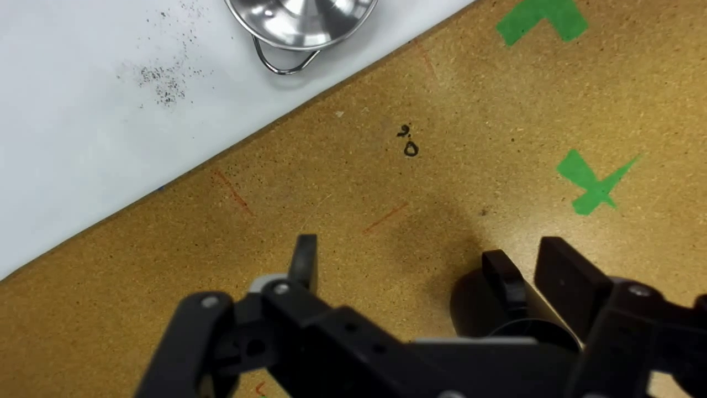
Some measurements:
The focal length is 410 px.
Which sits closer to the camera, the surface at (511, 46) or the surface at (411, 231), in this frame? The surface at (511, 46).
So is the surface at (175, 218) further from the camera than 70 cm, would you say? Nope.
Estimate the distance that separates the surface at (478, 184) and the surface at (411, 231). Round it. About 8 cm.
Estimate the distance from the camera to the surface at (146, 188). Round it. About 39 cm.
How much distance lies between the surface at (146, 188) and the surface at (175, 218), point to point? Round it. About 4 cm.
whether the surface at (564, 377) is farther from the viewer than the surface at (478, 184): Nope.
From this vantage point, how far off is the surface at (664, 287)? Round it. About 40 cm.
